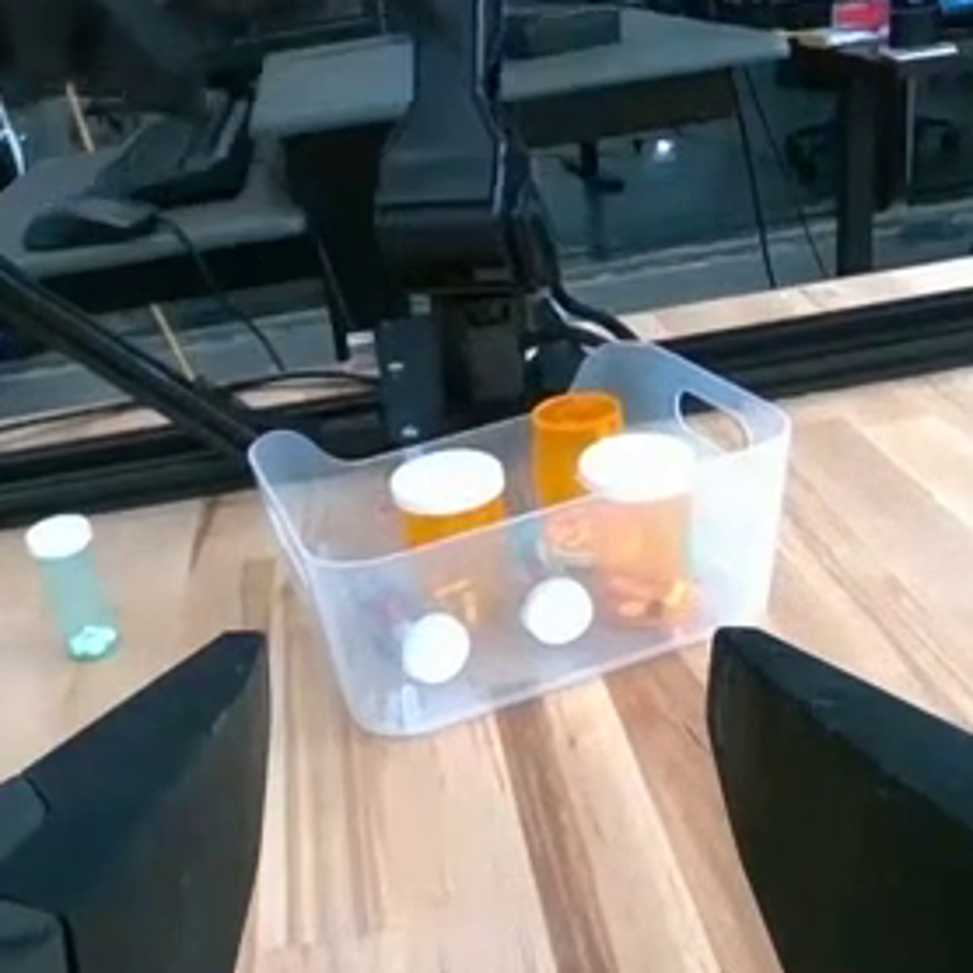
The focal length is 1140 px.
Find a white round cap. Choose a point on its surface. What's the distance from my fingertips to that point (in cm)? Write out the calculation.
Where the fingertips would meet: at (508, 673), depth ≈ 10.9 cm
White round cap: at (449, 481), depth ≈ 45.0 cm
Forward = object depth - fingertip depth = 45.0 - 10.9 = 34.1 cm
Right of the fingertips ≈ 1.0 cm
Down from the fingertips ≈ -1.8 cm
Total distance = sqrt(forward^2 + right^2 + down^2) = sqrt(34.1^2 + 1.0^2 + (-1.8)^2) = 34.2 cm
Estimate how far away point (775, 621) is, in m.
0.452
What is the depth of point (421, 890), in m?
0.353
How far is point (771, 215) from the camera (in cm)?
351.3
